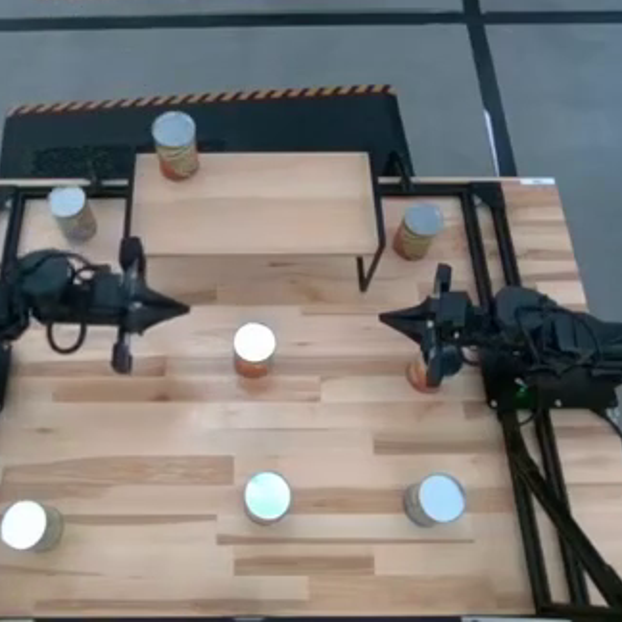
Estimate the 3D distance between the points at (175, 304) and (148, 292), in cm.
4.0
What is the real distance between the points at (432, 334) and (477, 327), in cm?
6.2
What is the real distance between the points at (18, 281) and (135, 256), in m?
0.159
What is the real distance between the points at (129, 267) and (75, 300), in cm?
8.5
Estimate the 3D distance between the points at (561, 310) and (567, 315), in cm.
1.1
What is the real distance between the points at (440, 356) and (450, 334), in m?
0.044
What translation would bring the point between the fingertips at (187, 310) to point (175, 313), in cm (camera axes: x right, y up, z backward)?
-1.5, -0.5, 0.9
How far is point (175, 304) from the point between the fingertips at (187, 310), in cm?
1.8
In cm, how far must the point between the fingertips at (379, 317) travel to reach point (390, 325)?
2.2
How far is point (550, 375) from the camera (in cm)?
90.8
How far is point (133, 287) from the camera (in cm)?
84.5
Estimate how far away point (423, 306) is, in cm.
90.4
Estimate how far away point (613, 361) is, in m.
0.885
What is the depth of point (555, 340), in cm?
84.5
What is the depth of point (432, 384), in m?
0.875
